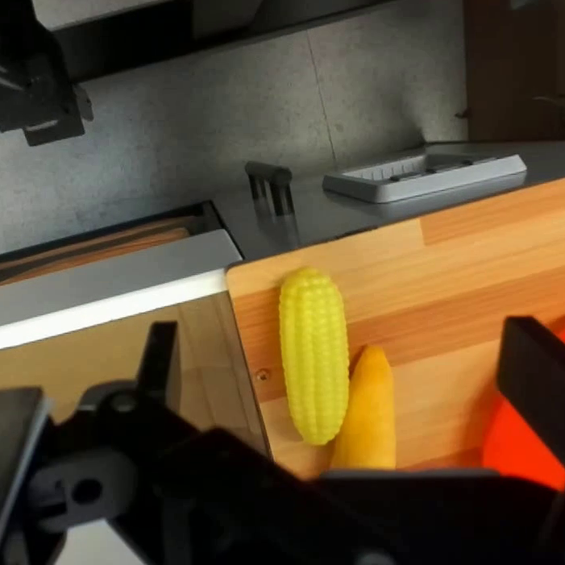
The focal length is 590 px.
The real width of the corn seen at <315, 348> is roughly 3 cm.
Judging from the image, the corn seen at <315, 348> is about 9 cm long.
